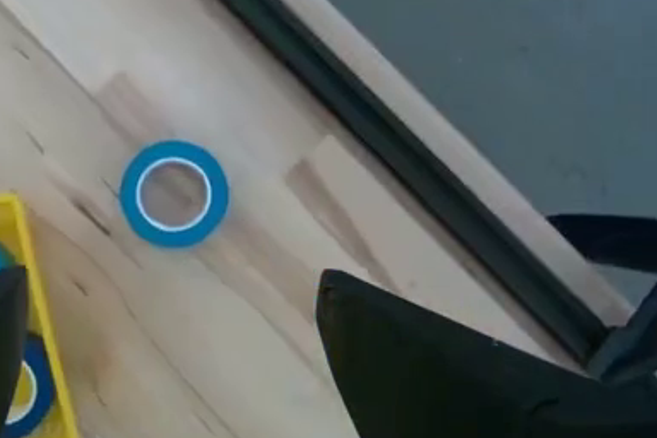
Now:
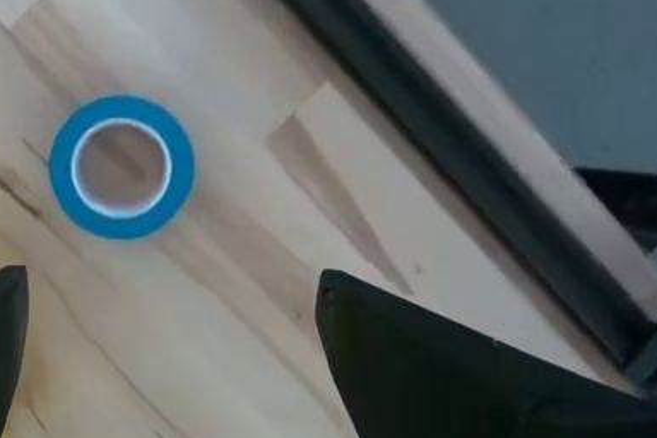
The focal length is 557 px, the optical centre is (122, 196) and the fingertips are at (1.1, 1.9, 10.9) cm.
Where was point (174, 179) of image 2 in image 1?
[213, 203]
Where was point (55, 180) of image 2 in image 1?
[124, 202]
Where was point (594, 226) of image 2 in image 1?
[558, 255]
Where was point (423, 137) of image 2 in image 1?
[408, 177]
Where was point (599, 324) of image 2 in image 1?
[563, 329]
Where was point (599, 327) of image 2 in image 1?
[565, 334]
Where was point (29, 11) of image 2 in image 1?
[109, 82]
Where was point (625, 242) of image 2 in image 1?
[585, 269]
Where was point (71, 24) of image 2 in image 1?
[139, 91]
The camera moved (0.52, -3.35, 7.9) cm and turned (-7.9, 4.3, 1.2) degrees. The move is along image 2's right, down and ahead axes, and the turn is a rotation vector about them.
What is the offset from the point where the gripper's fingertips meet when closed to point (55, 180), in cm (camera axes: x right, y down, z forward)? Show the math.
Match in image 1: (124, 202)
Lens distortion: small
With the camera's turn undone = (124, 202) rotated by (7.9, -4.3, -1.2) degrees = (81, 125)
Shift in y = 125 - 180 = -55 px
Pixels from centre = 125 - 196 = -71 px
Depth = (focal length * move down - pixels from centre * move ahead) / shift = (557 * (-3.35) - (-71) * 7.9) / (-55) = (-1865.95 - (-560.9)) / (-55) = -1305.05 / (-55) = 23.7 cm
Right of the camera = (x - centre x) * depth / focal length = (55 - 122) * 23.7 / 557 = -2.9 cm
Down from the camera = (y - centre y) * depth / focal length = (180 - 196) * 23.7 / 557 = -0.7 cm
From the fingertips = (right, down, depth) - fingertips = (-2.9, -0.7, 23.7) - (1.1, 1.9, 10.9) = (-4.0, -2.6, 12.8) cm
Between the fingers? no
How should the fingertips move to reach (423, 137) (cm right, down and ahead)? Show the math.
Match in image 1: (408, 177)
Lens distortion: small
With the camera's turn undone = (408, 177) rotated by (7.9, -4.3, -1.2) degrees = (360, 96)
Shift in x = 360 - 423 = -63 px
Pixels from centre = 360 - 122 = 238 px
Depth = (focal length * move right - pixels from centre * move ahead) / shift = (557 * 0.52 - 238 * 7.9) / (-63) = (289.64 - 1880.2) / (-63) = -1590.56 / (-63) = 25.2 cm
Right of the camera = (x - centre x) * depth / focal length = (423 - 122) * 25.2 / 557 = 13.6 cm
Down from the camera = (y - centre y) * depth / focal length = (137 - 196) * 25.2 / 557 = -2.7 cm
From the fingertips = (right, down, depth) - fingertips = (13.6, -2.7, 25.2) - (1.1, 1.9, 10.9) = (12.5, -4.6, 14.3) cm
Between the fingers? no
